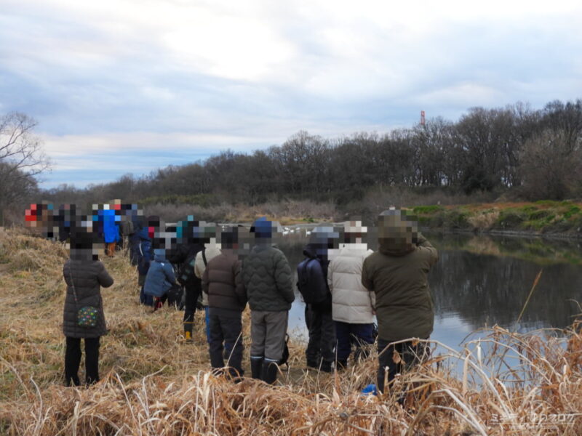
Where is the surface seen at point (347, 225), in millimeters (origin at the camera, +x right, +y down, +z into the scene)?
(516, 70, 4879)

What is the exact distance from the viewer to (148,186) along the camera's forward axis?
7006cm

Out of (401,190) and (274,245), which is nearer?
(274,245)

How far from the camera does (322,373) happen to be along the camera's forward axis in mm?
5320

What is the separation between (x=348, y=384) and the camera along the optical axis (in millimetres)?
4023

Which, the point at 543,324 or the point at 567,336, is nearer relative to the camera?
the point at 567,336

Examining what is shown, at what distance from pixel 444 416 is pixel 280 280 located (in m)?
2.14

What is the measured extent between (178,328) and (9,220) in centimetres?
1366

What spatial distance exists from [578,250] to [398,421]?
2155 cm

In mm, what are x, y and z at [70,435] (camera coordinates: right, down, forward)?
(-1278, 1261, 3086)

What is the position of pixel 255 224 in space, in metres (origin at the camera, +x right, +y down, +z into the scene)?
(-0.30, 0.05, 4.60)

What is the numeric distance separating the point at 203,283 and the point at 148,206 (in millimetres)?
48162

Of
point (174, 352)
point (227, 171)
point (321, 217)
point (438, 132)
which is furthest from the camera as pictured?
point (227, 171)

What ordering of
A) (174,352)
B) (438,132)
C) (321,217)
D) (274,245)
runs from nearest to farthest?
(274,245), (174,352), (321,217), (438,132)

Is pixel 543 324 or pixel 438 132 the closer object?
pixel 543 324

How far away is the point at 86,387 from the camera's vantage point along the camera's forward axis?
166 inches

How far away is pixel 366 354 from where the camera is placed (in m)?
5.18

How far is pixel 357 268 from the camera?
4.77 meters

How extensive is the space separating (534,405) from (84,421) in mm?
2493

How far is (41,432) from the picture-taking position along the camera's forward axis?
3.13m

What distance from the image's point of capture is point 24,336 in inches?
231

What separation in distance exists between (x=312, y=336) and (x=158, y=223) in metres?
3.30

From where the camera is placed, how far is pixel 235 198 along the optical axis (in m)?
58.7
